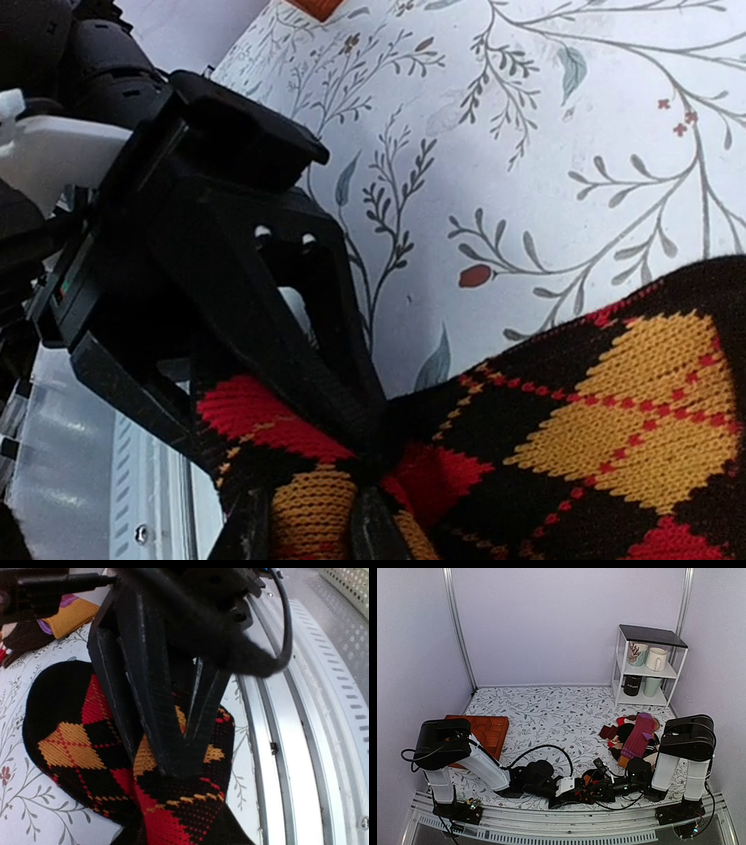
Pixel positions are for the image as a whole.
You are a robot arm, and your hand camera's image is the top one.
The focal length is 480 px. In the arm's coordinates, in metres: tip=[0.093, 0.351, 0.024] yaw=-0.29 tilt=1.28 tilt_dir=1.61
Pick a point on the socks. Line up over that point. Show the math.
Socks: at (638, 406)
Spot straight below the gripper: (311, 506)
Gap right in the image ≈ 0.066 m
Gap up in the image ≈ 0.004 m
Image right, in the arm's axes = (cos(yaw), sin(yaw)) = (cos(-0.29), sin(-0.29)) = (0.958, -0.286)
Image up, in the arm's axes = (-sin(yaw), cos(yaw)) = (0.286, 0.958)
Move = gap right × image right + gap up × image up = 0.066 × (0.958, -0.286) + 0.004 × (0.286, 0.958) = (0.064, -0.015) m
Target = tip + move = (0.093, 0.351) + (0.064, -0.015) = (0.157, 0.336) m
Length of the move = √(0.064² + (-0.015)²) = 0.066 m
Already lined up (within 0.02 m)? 0.066 ≥ 0.02, so no
